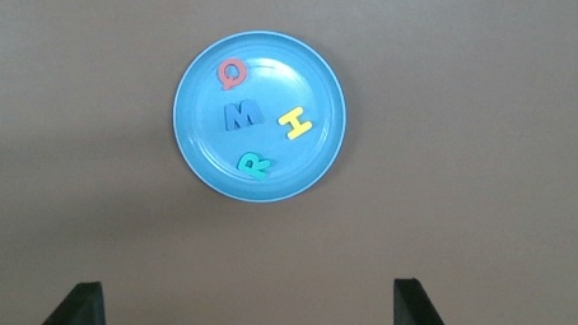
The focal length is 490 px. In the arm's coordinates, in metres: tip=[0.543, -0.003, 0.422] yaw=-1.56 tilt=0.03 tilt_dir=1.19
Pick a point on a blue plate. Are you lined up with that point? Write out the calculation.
Blue plate: at (259, 111)
Spot straight below the gripper: (279, 121)
Error right in the image ≈ -0.025 m
Error up in the image ≈ 0.011 m
Image right, in the arm's axes = (cos(yaw), sin(yaw)) = (cos(-1.56), sin(-1.56)) = (0.011, -1.000)
Image up, in the arm's axes = (-sin(yaw), cos(yaw)) = (1.000, 0.011)
Move = error right × image right + error up × image up = -0.025 × (0.011, -1.000) + 0.011 × (1.000, 0.011) = (0.011, 0.025) m
New position = tip + move = (0.543, -0.003) + (0.011, 0.025) = (0.554, 0.022) m
Distance to move = √(0.011² + 0.025²) = 0.027 m
Lined up (within 0.02 m)? 0.027 ≥ 0.02, so no
